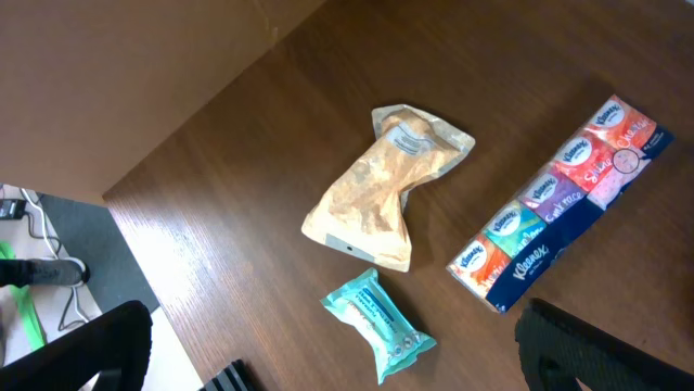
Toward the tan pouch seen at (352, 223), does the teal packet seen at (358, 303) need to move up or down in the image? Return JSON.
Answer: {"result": "up"}
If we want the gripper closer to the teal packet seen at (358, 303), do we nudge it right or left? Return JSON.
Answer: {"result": "right"}
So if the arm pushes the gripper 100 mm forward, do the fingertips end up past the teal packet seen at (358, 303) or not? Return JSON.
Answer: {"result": false}
